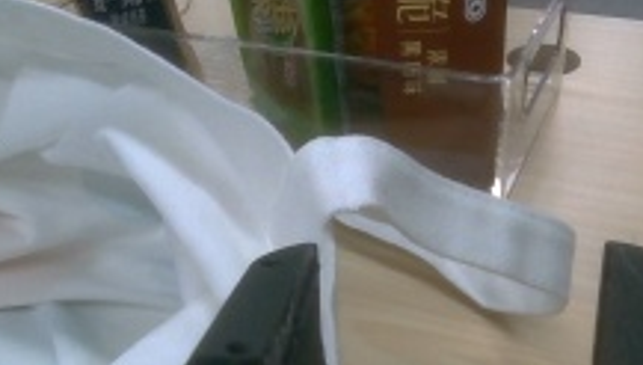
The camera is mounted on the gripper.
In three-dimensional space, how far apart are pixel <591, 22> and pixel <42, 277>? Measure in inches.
15.8 in.
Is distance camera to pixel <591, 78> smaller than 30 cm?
No.
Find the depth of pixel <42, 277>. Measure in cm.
29.4 cm.
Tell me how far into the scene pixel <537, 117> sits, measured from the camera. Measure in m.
0.347 m.
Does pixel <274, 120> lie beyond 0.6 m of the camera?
No.
